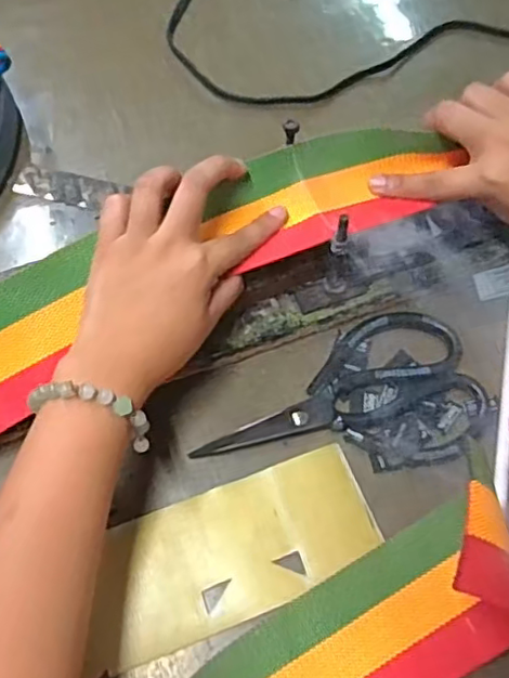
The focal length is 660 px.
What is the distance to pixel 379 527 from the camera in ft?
1.312

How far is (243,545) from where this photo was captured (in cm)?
39.0

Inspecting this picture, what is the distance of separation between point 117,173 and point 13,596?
0.333 metres

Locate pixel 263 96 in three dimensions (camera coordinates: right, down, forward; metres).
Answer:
(0.008, -0.207, 0.558)

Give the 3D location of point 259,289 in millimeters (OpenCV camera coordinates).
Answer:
(3, -33, 431)

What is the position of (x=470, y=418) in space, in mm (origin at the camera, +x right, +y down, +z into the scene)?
(140, 51, 429)

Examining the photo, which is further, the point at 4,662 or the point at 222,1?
the point at 222,1

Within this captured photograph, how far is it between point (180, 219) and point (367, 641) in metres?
0.260

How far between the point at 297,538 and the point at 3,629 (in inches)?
6.80

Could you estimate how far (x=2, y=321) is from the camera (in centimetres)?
40.0

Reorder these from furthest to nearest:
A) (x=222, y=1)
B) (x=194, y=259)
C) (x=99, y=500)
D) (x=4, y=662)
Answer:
(x=222, y=1), (x=194, y=259), (x=99, y=500), (x=4, y=662)

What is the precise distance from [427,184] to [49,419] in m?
0.268

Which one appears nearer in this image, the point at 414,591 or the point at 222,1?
the point at 414,591

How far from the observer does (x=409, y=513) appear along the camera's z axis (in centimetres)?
40.4

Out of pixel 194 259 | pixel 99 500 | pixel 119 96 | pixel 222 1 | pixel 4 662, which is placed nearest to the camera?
pixel 4 662

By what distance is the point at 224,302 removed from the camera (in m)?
0.397

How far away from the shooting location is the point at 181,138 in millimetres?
537

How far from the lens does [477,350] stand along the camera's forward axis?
44.8 centimetres

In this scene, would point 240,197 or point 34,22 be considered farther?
point 34,22

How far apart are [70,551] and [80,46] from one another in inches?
17.69

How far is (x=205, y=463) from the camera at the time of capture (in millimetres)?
416

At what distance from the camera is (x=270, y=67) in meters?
0.570

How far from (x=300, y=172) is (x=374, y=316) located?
0.365ft
